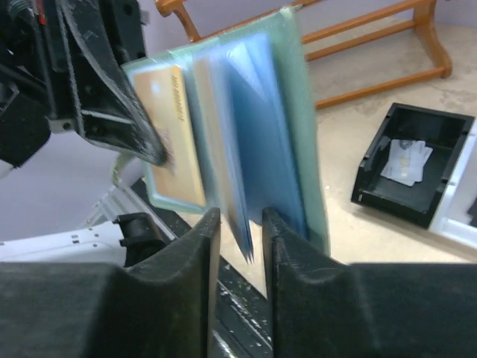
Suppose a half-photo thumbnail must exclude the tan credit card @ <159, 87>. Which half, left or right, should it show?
Right.

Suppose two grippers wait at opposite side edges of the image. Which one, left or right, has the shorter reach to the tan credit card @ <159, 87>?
Left.

